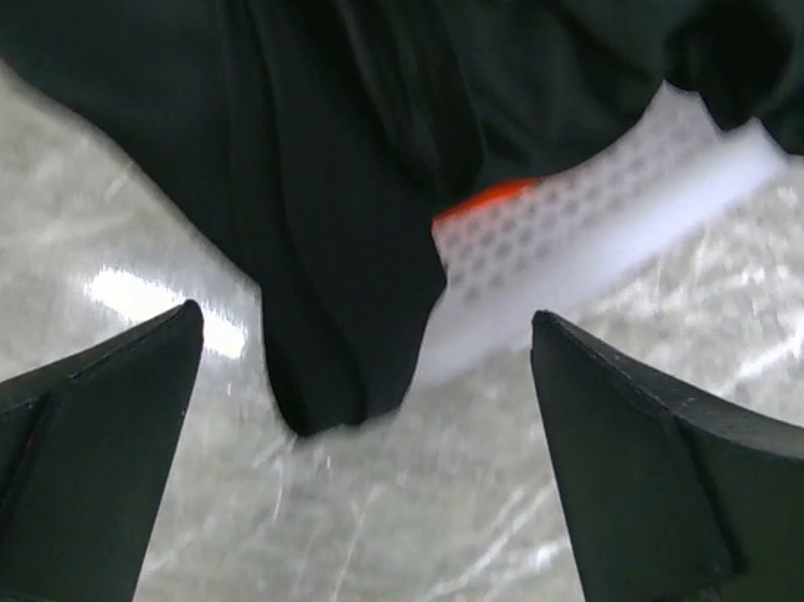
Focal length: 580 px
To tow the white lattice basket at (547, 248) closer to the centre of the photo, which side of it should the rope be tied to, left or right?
left

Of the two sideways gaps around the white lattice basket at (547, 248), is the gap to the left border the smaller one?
no

